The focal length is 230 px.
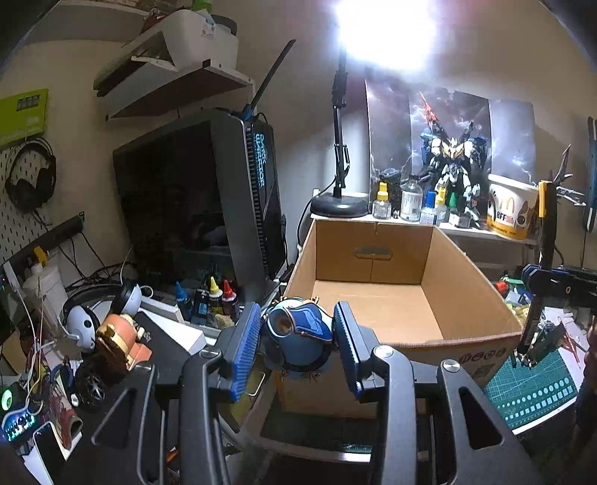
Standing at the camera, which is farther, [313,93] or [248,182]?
[313,93]

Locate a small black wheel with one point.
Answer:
[91, 386]

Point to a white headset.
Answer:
(84, 324)

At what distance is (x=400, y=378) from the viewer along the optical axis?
0.203 ft

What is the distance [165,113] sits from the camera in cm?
63.9

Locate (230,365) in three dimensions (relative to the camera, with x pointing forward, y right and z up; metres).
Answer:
(0.073, -0.024, -0.041)

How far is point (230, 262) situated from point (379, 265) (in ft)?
1.182

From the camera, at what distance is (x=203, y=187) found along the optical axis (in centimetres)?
48.2

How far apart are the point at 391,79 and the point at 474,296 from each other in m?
0.568

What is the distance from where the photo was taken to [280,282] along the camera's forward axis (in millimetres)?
597

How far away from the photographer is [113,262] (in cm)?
64.2

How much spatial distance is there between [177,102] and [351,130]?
1.822ft

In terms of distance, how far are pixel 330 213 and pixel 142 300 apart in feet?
1.710

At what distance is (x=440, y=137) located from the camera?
0.455 m

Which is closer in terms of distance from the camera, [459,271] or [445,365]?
[445,365]

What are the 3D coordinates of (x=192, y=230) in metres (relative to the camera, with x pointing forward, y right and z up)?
(0.548, -0.271, 0.050)

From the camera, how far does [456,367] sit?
0.203 feet

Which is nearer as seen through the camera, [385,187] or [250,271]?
[385,187]

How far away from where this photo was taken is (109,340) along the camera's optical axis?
23.9cm
